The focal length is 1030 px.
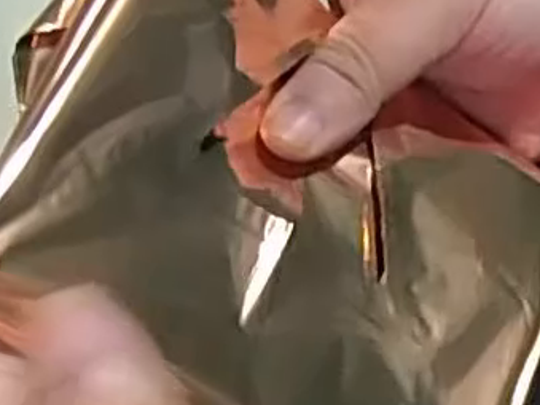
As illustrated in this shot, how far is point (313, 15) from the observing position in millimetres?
294

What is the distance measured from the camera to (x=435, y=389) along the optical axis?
10.62 inches

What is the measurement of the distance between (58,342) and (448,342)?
13.3 cm

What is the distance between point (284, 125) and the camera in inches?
10.74

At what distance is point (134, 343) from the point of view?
176 mm

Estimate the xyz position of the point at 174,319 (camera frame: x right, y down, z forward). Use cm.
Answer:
(-2.2, 2.7, 23.5)

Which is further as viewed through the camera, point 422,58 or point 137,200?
point 422,58

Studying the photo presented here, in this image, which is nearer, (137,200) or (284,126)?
(137,200)

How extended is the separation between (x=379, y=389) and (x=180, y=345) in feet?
0.190

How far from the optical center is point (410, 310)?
0.910 feet

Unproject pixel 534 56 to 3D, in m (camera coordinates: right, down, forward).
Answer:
(0.072, -0.040, 0.291)

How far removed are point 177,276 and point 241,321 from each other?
0.065ft

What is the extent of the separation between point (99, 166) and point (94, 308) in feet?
0.199

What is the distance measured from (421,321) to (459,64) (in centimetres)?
7.1

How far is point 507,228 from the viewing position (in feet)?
0.992

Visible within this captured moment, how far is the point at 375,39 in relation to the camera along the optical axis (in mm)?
274

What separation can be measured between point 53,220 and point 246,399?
0.201 feet

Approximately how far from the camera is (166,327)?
233 millimetres

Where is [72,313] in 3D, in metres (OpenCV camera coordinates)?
(-0.034, 0.019, 0.176)

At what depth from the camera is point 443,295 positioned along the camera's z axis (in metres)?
0.283
